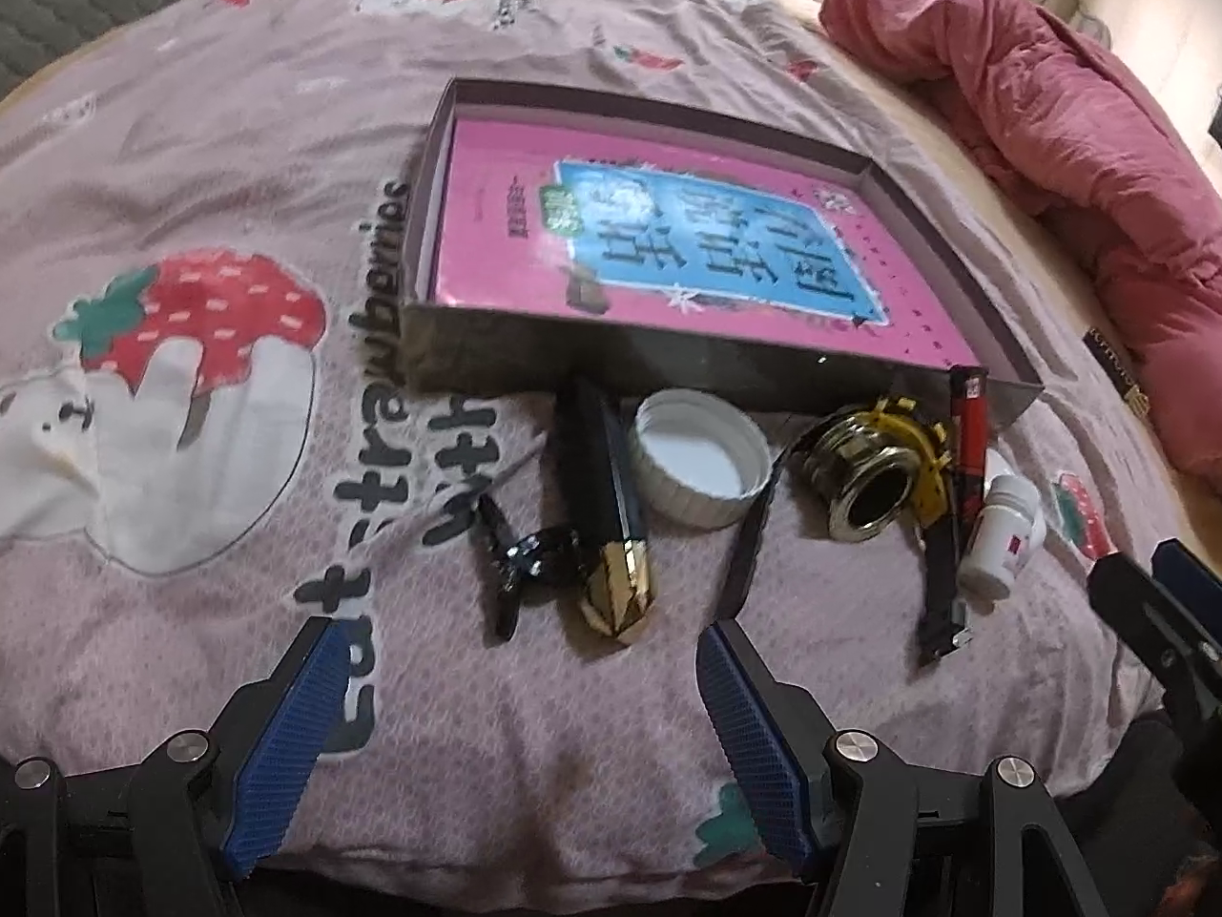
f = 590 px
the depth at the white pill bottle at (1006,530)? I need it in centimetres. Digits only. 17.4
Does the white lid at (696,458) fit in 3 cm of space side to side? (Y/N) N
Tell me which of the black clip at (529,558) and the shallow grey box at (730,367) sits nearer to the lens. black clip
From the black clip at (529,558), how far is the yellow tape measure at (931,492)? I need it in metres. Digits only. 0.163
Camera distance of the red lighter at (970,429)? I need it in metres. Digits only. 0.189
